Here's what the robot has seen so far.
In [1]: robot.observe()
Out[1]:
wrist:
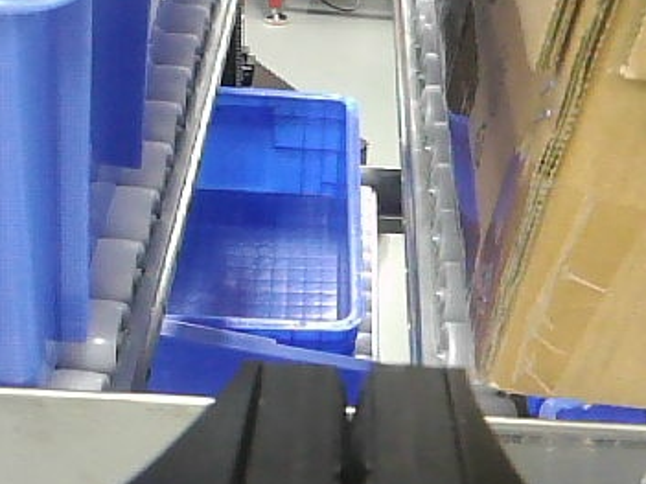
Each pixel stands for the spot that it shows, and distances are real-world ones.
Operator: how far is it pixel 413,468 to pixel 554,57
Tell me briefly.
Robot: About 8.0 inches apart.
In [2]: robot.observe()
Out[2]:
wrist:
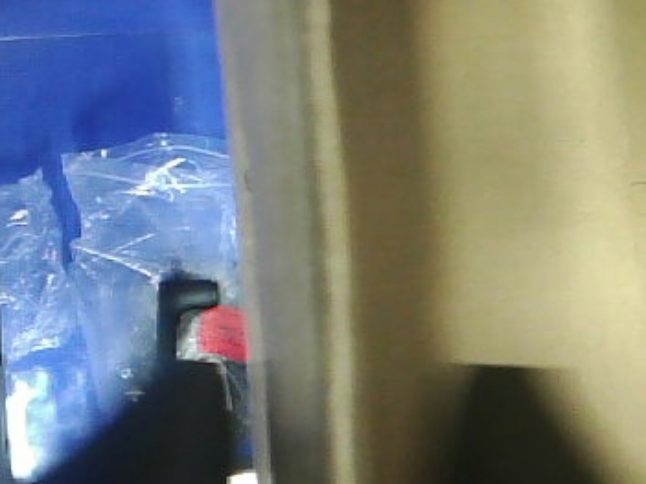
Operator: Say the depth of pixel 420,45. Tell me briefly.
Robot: 12.3 inches from the camera.
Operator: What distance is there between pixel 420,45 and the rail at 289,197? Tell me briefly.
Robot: I get 9.4 inches.
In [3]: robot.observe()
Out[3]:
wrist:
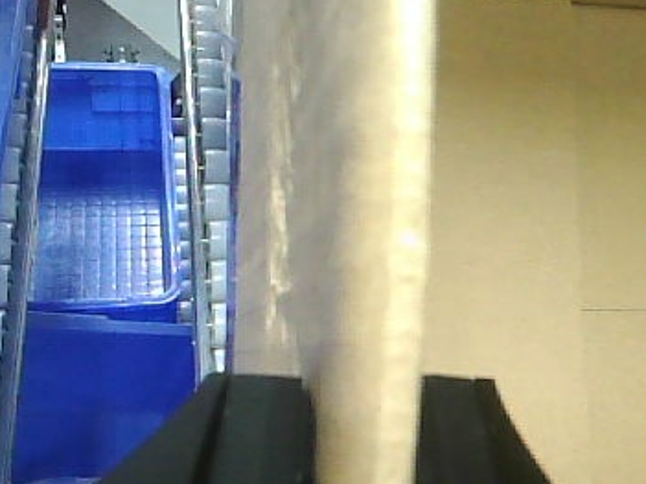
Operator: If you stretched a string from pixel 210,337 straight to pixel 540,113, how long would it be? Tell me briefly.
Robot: 11.4 inches or so.
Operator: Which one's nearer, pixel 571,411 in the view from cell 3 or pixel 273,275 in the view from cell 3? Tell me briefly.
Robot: Pixel 273,275 in the view from cell 3, it seems.
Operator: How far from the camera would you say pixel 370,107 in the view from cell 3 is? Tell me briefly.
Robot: Close to 3.6 inches.
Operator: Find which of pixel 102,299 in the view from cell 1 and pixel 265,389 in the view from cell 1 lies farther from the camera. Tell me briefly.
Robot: That's pixel 102,299 in the view from cell 1.
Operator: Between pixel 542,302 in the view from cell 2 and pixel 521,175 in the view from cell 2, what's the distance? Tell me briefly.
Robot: roughly 1.8 inches
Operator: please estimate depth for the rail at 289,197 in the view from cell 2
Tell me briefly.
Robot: 3.4 inches from the camera.
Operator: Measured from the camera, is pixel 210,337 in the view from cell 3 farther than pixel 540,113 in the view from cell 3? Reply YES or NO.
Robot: YES
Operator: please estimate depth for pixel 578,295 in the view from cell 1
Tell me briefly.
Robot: 11.6 inches, roughly.
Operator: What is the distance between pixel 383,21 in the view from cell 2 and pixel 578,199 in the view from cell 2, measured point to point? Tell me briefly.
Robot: ~3.6 inches
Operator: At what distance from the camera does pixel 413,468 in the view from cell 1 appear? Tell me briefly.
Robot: Maybe 3.7 inches.
